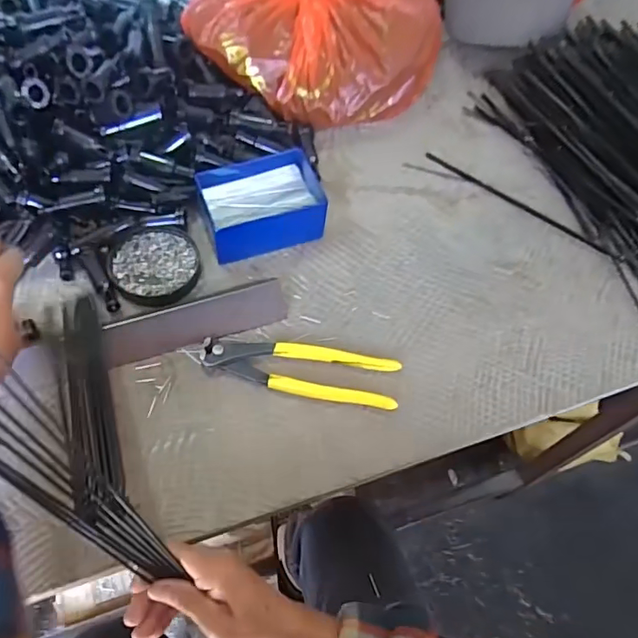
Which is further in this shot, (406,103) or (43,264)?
(406,103)

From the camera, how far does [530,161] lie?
0.618 m

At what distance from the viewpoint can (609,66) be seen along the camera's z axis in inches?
24.40

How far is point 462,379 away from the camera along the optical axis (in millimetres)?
455

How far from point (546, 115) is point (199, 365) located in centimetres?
46.6

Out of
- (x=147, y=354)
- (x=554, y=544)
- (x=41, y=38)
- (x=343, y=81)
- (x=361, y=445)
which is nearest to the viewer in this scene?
(x=361, y=445)

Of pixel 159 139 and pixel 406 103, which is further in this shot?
pixel 406 103

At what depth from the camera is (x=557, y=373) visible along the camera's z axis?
46.8cm

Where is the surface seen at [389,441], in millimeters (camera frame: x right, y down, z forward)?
(55, 100, 411)

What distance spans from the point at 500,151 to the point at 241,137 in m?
0.277

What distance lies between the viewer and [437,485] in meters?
1.265

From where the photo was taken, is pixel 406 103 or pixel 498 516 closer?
pixel 406 103

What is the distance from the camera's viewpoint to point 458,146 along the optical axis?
62.4cm

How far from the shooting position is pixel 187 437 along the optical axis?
1.302ft

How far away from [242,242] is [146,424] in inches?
7.77

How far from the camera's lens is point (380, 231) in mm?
549

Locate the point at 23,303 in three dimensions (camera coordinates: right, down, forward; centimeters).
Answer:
(-27.9, -1.5, 45.6)

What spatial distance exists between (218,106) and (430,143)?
0.237 meters

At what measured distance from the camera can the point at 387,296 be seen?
1.646 feet

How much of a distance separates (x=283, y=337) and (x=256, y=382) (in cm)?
5.5

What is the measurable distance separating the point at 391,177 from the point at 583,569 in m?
1.104

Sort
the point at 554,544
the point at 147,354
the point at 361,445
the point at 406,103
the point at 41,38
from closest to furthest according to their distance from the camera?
the point at 361,445
the point at 147,354
the point at 41,38
the point at 406,103
the point at 554,544

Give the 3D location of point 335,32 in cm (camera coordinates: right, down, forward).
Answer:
(1.1, -28.9, 59.6)
